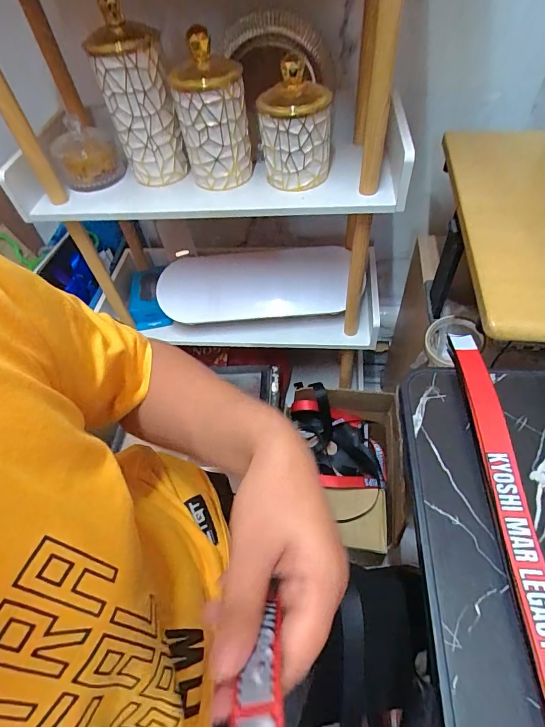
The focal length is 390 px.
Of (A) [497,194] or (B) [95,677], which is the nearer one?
(B) [95,677]

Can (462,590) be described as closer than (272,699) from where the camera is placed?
No

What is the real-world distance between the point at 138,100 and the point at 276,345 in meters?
0.480

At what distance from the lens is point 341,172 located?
2.061ft

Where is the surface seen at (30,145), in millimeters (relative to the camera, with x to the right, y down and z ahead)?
(-370, -334, 601)

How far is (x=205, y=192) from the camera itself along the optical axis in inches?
25.72

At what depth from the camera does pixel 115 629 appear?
0.199 m

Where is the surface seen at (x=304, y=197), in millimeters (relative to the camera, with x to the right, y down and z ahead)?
(48, -250, 592)

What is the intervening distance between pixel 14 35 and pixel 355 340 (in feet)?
2.729

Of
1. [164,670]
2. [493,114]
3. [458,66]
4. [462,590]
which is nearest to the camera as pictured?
[164,670]

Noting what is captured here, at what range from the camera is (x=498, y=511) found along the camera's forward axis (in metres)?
0.323

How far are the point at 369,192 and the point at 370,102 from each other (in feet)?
0.390

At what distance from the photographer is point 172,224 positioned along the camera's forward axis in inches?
38.78

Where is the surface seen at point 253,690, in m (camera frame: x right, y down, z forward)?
(-0.009, 0.147, 0.177)

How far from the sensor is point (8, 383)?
0.187 metres

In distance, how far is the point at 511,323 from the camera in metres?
0.414

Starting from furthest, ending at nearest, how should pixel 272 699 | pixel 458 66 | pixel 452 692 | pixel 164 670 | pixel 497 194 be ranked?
pixel 458 66, pixel 497 194, pixel 452 692, pixel 164 670, pixel 272 699

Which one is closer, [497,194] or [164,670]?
[164,670]

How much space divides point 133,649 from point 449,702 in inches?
8.50

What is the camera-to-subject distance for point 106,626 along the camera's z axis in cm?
19.6

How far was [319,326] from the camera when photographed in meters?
0.837

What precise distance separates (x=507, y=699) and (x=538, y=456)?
0.624 feet

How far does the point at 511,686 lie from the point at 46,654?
0.949ft
